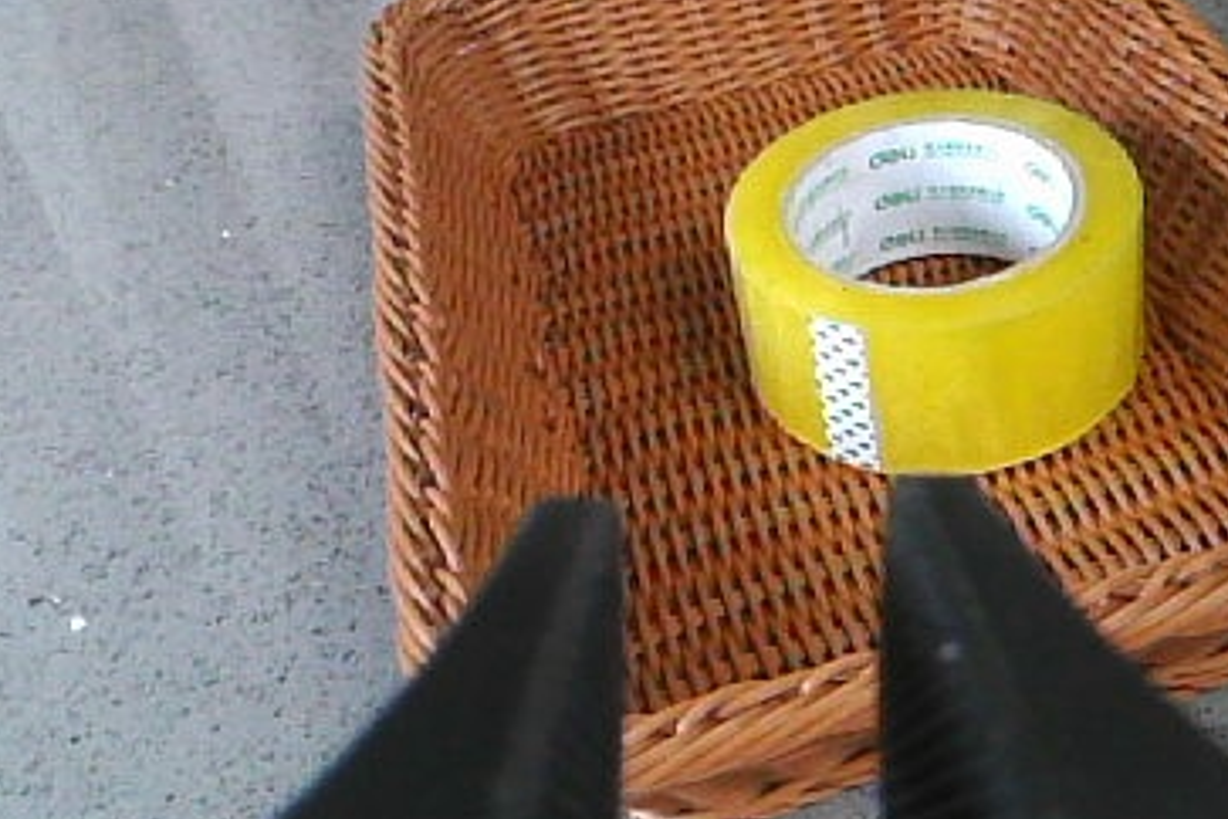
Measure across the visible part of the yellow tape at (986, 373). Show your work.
True size: about 10.2 cm
Edge pixels: (735, 282), (1141, 282)
Size in the image = 1141 - 735 = 406 px
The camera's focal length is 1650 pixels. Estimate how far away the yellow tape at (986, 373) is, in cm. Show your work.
Depth = focal length * true size / size in the image = 1650 * 10.2 / 406 = 41.5 cm
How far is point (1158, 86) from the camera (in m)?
0.483
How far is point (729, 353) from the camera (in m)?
0.474
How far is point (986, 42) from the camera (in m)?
0.581
